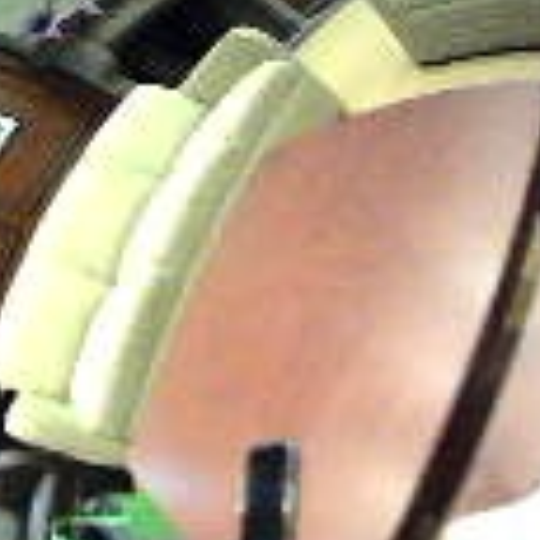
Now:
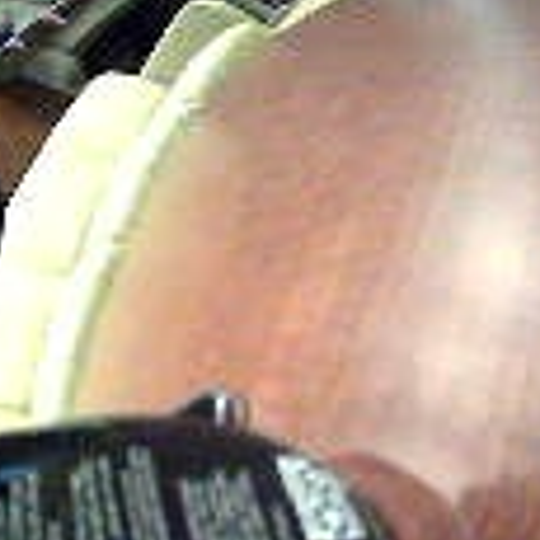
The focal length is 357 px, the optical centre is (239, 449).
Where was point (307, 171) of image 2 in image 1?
[325, 315]
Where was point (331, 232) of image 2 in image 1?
[332, 364]
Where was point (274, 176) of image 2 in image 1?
[306, 306]
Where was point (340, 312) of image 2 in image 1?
[330, 409]
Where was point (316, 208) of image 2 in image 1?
[327, 345]
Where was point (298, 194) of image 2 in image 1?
[318, 330]
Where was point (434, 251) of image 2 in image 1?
[371, 393]
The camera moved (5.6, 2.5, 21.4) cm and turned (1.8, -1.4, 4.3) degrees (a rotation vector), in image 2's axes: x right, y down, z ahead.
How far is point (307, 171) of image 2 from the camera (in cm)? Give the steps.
In image 1: (325, 315)
Lens distortion: too large to triangulate
Depth ~ 18.7 cm
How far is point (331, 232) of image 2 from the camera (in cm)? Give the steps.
In image 1: (332, 364)
Lens distortion: too large to triangulate
Depth ~ 16.5 cm
